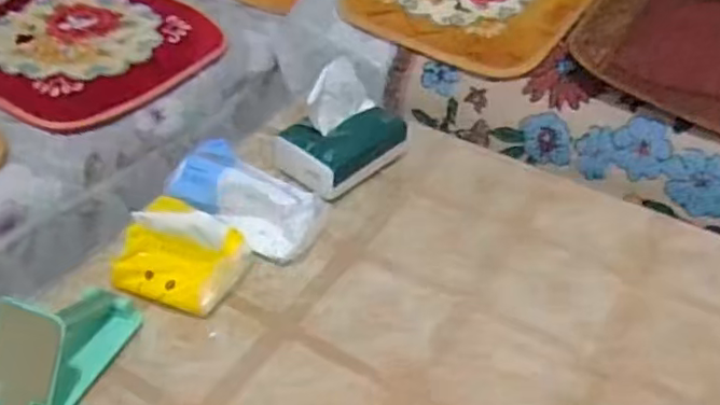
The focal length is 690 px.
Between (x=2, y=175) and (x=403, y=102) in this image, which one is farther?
(x=403, y=102)

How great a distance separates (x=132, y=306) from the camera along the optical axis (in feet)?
1.941

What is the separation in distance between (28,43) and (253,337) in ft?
2.461

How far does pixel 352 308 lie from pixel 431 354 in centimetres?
8.3

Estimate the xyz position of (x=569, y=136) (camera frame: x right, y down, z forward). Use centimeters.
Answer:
(31.8, -10.1, 104.5)

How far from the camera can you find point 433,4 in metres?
1.185

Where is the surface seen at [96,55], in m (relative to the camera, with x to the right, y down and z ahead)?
(-0.411, -0.229, 1.074)

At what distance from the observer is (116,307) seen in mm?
584

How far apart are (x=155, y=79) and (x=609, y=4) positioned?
0.743m

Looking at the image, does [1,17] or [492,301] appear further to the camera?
[1,17]

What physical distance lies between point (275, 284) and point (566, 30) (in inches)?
28.15

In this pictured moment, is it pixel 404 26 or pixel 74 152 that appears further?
pixel 404 26

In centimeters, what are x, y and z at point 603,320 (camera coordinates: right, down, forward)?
(20.8, 10.1, 59.0)

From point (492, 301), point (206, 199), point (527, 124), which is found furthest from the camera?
point (527, 124)

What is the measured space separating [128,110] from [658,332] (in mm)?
809

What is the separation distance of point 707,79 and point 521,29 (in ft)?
1.048

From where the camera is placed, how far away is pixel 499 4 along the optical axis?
1188 mm

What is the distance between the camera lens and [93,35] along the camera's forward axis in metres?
1.112

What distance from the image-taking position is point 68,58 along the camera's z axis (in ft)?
3.459

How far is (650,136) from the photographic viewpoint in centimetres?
100.1

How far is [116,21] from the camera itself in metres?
1.157

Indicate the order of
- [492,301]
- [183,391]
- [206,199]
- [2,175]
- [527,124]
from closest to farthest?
[183,391] < [492,301] < [206,199] < [2,175] < [527,124]

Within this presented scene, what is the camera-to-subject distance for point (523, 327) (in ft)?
1.909
